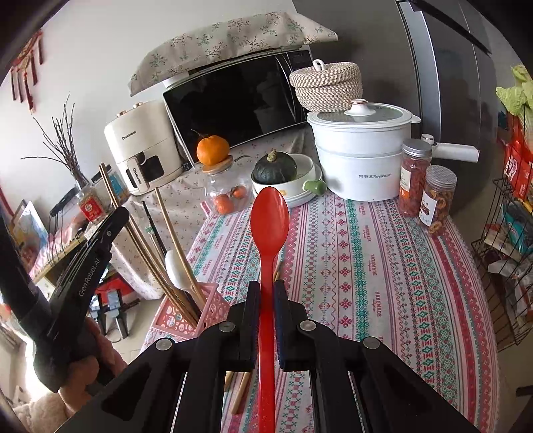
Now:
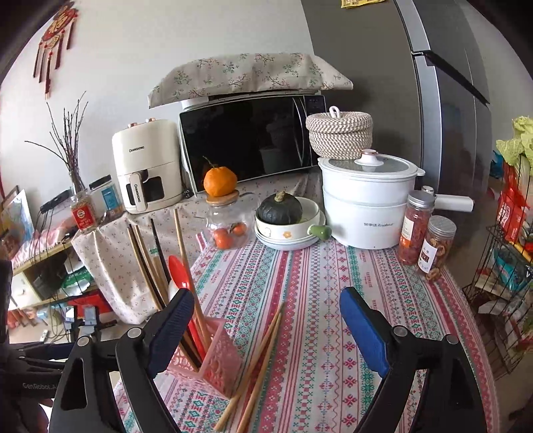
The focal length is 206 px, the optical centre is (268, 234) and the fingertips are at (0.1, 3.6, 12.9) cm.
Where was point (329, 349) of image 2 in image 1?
[325, 307]
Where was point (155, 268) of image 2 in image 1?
[154, 247]
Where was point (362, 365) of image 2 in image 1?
[358, 324]
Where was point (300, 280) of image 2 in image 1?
[299, 237]
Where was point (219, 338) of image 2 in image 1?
[212, 302]
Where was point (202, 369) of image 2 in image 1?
[196, 331]
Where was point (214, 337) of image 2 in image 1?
[206, 302]
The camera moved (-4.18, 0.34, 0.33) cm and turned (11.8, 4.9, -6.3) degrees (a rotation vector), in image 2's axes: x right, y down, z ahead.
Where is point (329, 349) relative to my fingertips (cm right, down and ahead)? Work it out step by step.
In image 1: (325, 307)
Lens distortion: too large to triangulate
Depth by eye ≈ 24.9 cm
Right of the camera ≈ 8.7 cm
Down from the camera ≈ 16.3 cm
From the fingertips = (right, down, depth) - fingertips = (8.7, 16.3, 24.9) - (0.1, 3.6, 12.9) = (8.6, 12.7, 12.0) cm
If I closed now, would that point be between the fingertips? no
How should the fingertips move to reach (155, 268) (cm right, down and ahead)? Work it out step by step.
In image 1: (154, 247)
Lens distortion: too large to triangulate
Depth by eye ≈ 20.7 cm
Right of the camera ≈ -12.8 cm
Down from the camera ≈ 3.9 cm
From the fingertips = (right, down, depth) - fingertips = (-12.8, 3.9, 20.7) - (0.1, 3.6, 12.9) = (-12.9, 0.3, 7.8) cm
If I closed now, would that point be between the fingertips? no
